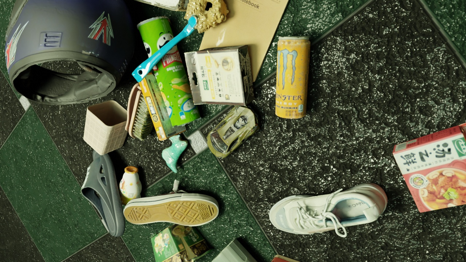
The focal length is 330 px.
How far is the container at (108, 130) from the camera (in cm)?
88.7
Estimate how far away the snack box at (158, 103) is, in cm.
77.4
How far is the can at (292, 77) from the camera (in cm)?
61.2
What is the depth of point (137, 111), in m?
0.795
